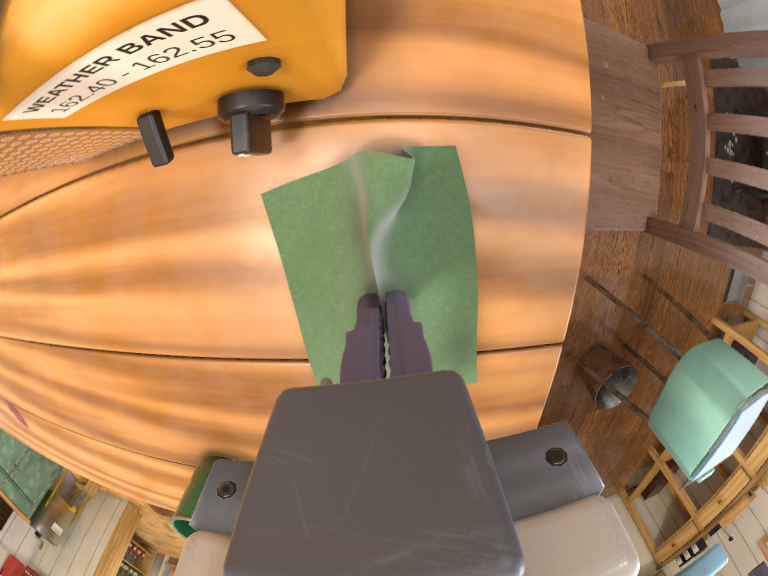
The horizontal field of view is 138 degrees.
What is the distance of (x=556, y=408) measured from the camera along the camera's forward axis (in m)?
1.282

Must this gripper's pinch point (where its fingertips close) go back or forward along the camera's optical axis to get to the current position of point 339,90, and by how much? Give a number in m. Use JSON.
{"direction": "back", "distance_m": 0.033}

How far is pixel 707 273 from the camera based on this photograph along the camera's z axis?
103.9cm

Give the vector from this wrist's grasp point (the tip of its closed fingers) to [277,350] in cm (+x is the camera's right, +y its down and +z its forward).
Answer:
(-7.3, 3.3, 3.7)

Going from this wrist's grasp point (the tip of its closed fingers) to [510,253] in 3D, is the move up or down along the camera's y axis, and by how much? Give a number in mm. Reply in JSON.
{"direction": "up", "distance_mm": 31}

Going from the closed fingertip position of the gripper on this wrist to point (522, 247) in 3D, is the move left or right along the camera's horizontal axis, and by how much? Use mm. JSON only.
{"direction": "right", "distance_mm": 85}

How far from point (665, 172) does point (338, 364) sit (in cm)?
143.0

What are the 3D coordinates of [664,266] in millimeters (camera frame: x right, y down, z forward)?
(1239, -95, 1019)

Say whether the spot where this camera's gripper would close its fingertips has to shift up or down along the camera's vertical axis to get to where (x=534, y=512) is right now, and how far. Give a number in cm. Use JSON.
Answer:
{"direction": "down", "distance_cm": 2.9}

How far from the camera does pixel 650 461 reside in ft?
5.472

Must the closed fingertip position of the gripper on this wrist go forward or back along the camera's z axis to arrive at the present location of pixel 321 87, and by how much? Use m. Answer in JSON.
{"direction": "back", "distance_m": 0.050}

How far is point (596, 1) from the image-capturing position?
620 mm

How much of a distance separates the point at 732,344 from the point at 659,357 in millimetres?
636

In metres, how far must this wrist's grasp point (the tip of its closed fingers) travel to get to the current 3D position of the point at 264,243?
0.080

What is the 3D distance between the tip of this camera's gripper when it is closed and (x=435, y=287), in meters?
0.037

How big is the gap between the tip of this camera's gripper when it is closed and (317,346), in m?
0.063

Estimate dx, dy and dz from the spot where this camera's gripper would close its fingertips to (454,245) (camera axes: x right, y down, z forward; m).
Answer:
(0.041, -0.034, 0.011)

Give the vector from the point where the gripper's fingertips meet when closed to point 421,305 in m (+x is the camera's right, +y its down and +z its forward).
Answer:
(0.022, 0.001, 0.019)

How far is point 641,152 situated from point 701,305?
144.2 cm

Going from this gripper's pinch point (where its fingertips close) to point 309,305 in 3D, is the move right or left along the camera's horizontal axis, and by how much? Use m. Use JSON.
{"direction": "left", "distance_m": 0.046}
